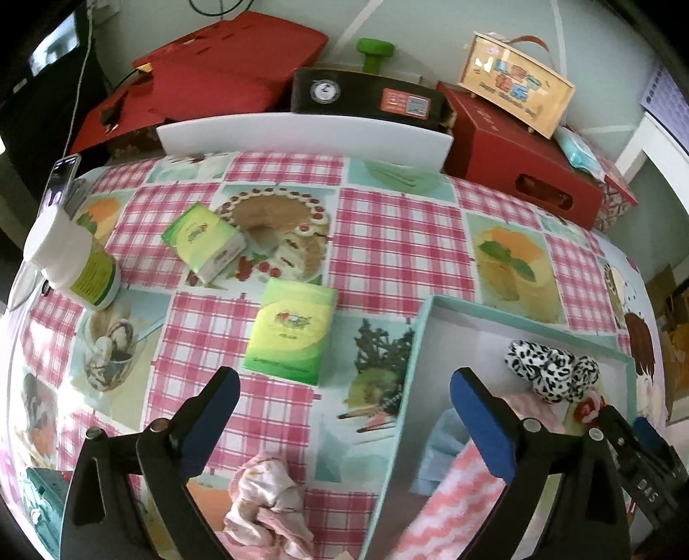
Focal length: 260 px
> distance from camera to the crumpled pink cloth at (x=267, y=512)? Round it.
10 centimetres
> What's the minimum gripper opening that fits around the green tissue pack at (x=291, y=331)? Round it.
5 centimetres
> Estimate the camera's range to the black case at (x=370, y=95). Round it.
24 centimetres
